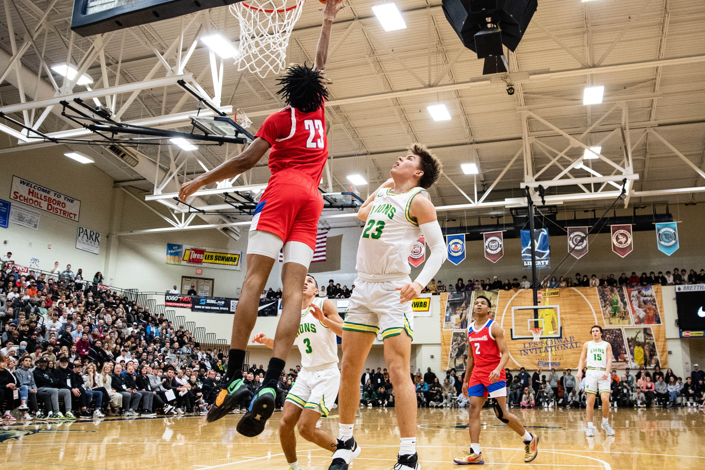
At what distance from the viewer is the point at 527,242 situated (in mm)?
21920

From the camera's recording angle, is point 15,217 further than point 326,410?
Yes

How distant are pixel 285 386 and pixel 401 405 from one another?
17.5 metres

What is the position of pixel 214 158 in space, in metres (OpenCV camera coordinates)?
(-5.56, -3.10, 23.47)

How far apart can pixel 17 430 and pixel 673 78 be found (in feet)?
60.7

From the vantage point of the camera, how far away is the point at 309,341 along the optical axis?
554 cm

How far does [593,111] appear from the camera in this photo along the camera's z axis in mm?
19106

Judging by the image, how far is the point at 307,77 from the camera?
348cm

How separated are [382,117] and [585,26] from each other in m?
7.19

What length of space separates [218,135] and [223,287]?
54.8 ft

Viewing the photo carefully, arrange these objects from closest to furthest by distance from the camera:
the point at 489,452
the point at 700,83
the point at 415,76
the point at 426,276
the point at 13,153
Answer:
the point at 426,276 < the point at 489,452 < the point at 415,76 < the point at 700,83 < the point at 13,153

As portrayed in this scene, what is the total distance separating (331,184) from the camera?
21.9m

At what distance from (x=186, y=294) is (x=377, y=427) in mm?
18486

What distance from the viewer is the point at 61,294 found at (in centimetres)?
1855

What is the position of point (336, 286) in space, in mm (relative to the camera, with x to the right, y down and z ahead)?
(-728, 2426, 27549)

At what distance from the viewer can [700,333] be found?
71.4 feet

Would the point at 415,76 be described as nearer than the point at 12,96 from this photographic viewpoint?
Yes

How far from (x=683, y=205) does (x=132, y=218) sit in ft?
84.3

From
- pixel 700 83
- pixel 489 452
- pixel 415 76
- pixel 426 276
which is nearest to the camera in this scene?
pixel 426 276

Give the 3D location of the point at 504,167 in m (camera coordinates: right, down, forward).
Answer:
(6.45, -2.88, 24.38)

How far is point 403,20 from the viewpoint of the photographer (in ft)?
41.6

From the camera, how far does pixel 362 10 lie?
14378 millimetres

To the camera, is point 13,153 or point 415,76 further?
point 13,153
